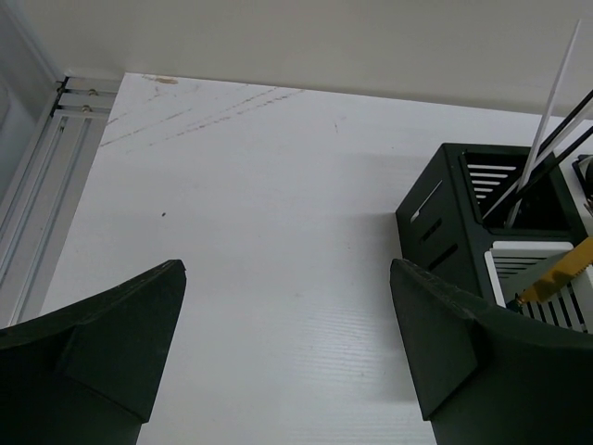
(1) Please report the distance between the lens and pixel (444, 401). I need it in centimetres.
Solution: 9.4 centimetres
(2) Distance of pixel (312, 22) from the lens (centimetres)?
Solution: 42.5 centimetres
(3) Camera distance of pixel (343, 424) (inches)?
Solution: 12.9 inches
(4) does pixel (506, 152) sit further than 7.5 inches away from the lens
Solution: yes
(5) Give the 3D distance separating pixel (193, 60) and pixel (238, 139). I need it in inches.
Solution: 5.0 inches
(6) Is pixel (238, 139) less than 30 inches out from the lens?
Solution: yes
